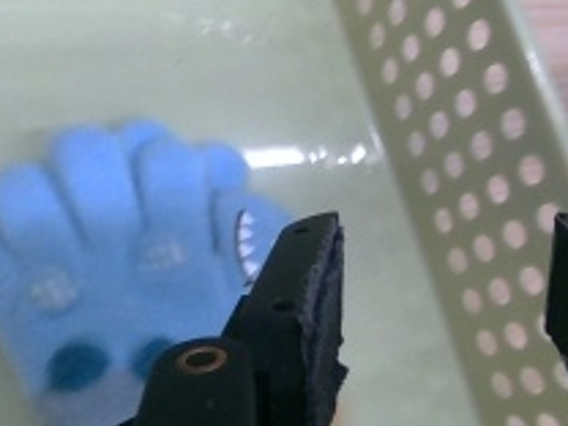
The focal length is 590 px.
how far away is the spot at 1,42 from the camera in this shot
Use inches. around 8.2 inches
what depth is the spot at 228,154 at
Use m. around 0.206 metres
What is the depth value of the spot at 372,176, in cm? around 22.8 centimetres
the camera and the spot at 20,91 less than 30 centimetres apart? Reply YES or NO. YES
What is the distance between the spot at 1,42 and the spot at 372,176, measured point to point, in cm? around 13.0 centimetres
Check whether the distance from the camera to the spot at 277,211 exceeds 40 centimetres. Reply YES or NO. NO
